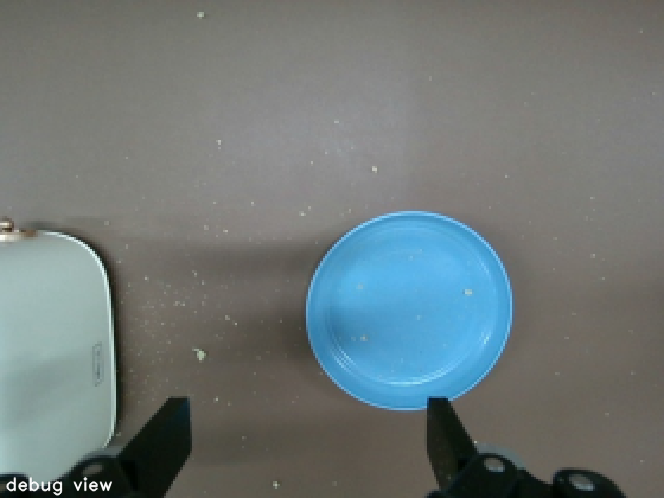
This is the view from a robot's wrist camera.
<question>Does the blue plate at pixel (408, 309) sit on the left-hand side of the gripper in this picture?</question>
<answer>No.</answer>
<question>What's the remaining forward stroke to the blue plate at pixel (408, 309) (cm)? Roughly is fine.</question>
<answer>24 centimeters.</answer>
